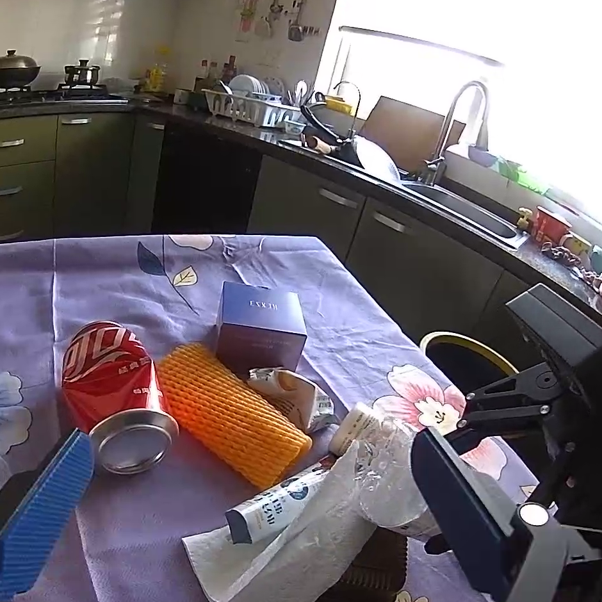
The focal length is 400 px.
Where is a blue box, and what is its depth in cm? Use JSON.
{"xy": [259, 325], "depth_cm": 34.5}
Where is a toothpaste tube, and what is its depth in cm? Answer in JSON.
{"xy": [259, 519], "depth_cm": 21.3}
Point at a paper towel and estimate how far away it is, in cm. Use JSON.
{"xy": [262, 585], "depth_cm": 18.5}
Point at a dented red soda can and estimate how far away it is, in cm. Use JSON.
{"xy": [110, 380], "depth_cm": 25.6}
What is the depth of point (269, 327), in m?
0.344
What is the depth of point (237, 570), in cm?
20.8
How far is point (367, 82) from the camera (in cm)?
145.9
